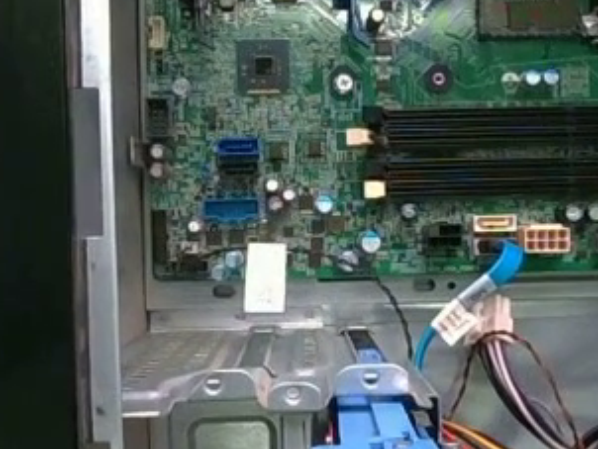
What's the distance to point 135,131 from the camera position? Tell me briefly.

Maybe 30.8 cm.

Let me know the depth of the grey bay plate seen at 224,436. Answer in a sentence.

The grey bay plate seen at 224,436 sits about 33.5 cm away.

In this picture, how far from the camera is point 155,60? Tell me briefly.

Point 155,60 sits about 31.8 cm away.

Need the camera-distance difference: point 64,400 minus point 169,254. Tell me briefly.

That's about -15.2 cm.

